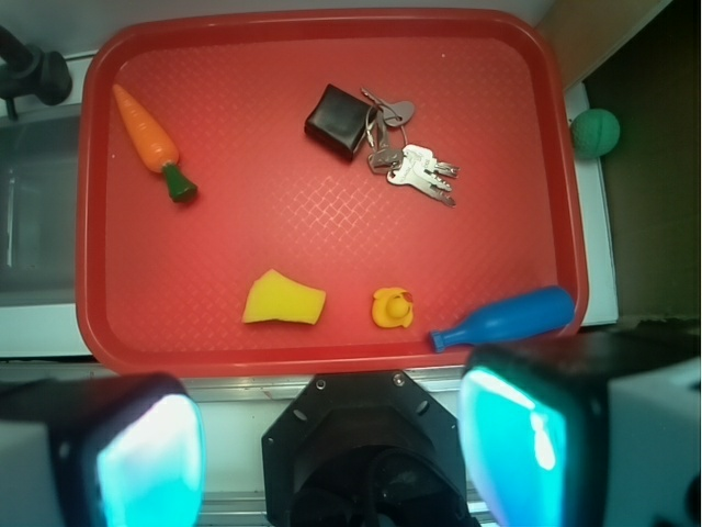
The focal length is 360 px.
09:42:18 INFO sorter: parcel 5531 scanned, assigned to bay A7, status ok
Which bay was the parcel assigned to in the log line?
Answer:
The parcel was assigned to bay A7.
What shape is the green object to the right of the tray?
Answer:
Round, like a ball
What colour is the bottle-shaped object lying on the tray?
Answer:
The bottle-shaped object is blue.
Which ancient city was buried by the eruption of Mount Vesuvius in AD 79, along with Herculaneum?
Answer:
Pompeii
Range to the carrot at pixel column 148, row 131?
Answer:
Depth: 29.7 centimeters.
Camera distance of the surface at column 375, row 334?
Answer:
Close to 30.1 centimeters.
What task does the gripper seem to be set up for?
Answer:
Picking up objects from a tray
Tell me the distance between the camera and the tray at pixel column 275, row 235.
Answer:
The depth is 30.5 centimeters.
